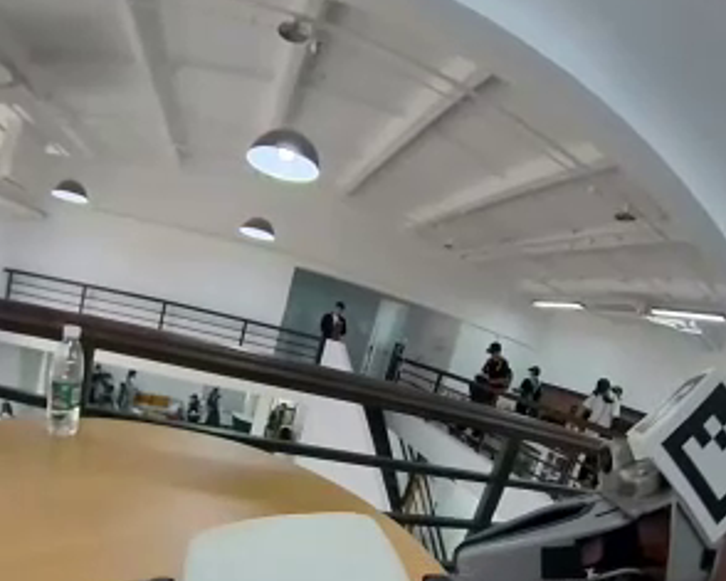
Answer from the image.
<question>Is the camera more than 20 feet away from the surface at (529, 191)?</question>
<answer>No.</answer>
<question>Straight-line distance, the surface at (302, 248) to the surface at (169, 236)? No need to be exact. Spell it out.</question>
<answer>Eight feet.</answer>
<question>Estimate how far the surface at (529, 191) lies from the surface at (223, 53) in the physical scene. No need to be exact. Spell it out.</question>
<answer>Thirteen feet.</answer>
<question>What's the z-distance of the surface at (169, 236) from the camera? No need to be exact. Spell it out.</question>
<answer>Twenty-one feet.</answer>
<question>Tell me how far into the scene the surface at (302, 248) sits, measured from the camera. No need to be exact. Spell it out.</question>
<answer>Twenty-three feet.</answer>
